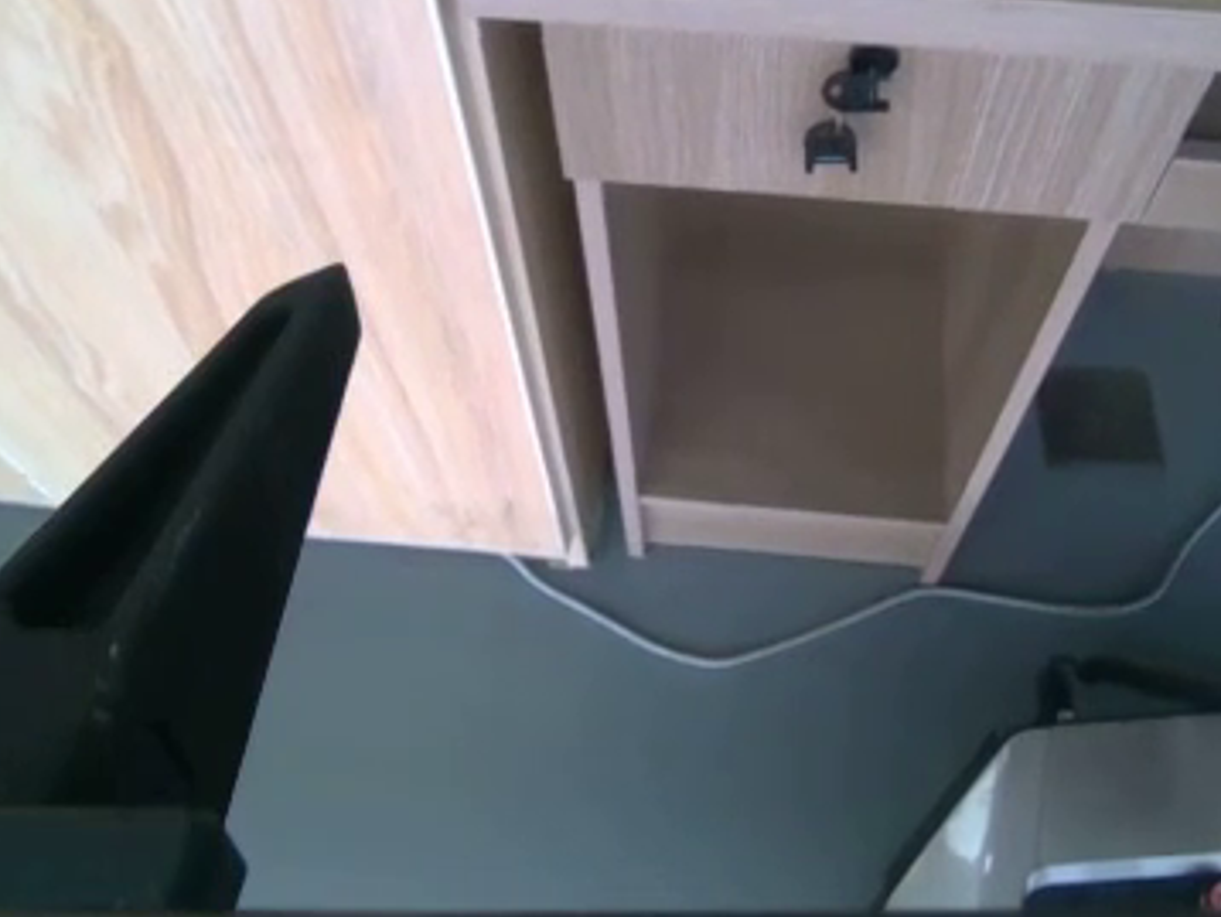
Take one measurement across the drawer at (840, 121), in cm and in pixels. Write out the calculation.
True size ~ 28.9 cm
Edge pixels: (555, 101), (1174, 146)
Apparent size = sqrt((1174 - 555)**2 + (146 - 101)**2) = 621 px
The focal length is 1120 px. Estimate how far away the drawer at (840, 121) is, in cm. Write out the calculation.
Distance = focal length * true size / apparent size = 1120 * 28.9 / 621 = 52.1 cm
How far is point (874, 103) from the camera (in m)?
0.485
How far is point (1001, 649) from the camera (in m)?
1.016
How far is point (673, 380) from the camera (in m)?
1.020
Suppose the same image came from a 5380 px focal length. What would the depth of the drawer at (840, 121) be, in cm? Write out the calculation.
Distance = focal length * true size / apparent size = 5380 * 28.9 / 621 = 250.4 cm
